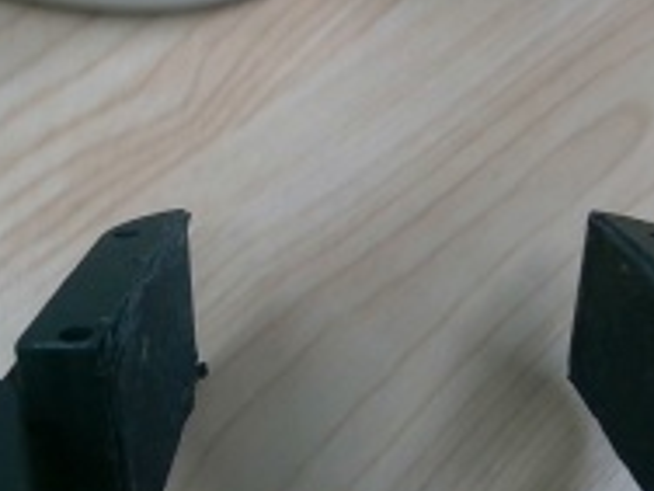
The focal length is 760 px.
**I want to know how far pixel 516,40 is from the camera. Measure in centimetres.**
Looking through the camera, pixel 516,40 is about 14.5 centimetres away.

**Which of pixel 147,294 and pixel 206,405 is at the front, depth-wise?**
Between pixel 147,294 and pixel 206,405, the lens is nearest to pixel 147,294.

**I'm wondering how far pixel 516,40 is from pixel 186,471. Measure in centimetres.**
The real-world distance between pixel 186,471 and pixel 516,40 is approximately 9.9 centimetres.

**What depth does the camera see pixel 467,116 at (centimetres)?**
Looking through the camera, pixel 467,116 is about 13.5 centimetres away.

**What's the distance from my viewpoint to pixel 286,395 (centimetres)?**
In this image, the depth of pixel 286,395 is roughly 10.8 centimetres.

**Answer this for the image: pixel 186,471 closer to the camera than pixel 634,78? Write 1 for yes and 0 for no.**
1

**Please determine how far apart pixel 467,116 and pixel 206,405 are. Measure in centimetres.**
Pixel 467,116 and pixel 206,405 sit about 6.8 centimetres from each other.

